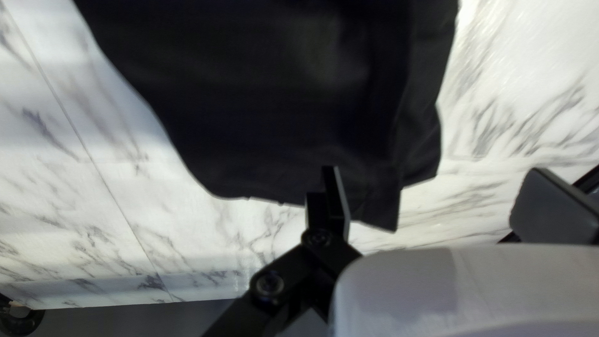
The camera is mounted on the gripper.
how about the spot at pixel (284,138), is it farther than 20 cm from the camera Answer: yes
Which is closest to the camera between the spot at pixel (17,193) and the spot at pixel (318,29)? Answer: spot at pixel (318,29)
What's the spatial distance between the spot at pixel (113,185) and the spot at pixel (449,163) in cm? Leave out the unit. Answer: 39.5
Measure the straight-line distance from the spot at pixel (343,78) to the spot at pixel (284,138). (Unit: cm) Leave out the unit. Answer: 8.3
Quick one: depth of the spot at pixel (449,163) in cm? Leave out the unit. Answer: 39.7
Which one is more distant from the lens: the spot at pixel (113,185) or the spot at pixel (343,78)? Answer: spot at pixel (113,185)
